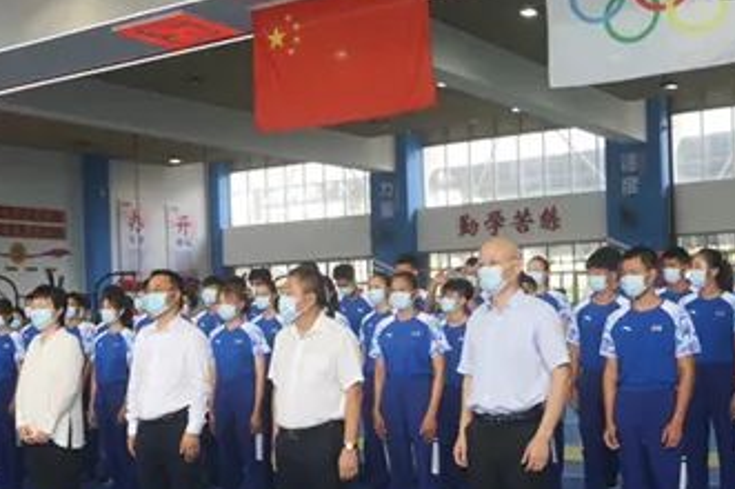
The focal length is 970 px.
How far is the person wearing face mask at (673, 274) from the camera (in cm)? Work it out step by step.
Opposite edges: (675, 246), (675, 301)
True size ≈ 31.5 cm
Size in pixels = 301 - 246 = 55 px
Depth = focal length · true size / size in pixels = 970 · 31.5 / 55 = 555.5 cm
